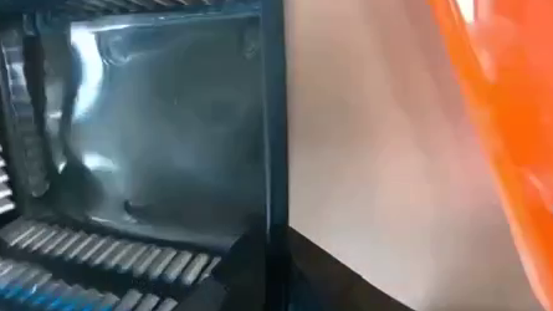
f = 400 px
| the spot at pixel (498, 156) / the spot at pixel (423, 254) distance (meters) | 0.060 |
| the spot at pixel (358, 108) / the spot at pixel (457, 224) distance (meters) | 0.074 |
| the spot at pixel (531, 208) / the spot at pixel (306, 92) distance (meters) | 0.111 |
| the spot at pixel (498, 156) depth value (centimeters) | 18.4 |
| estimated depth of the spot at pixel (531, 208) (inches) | 7.3 |
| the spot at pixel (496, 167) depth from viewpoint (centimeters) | 18.5 |
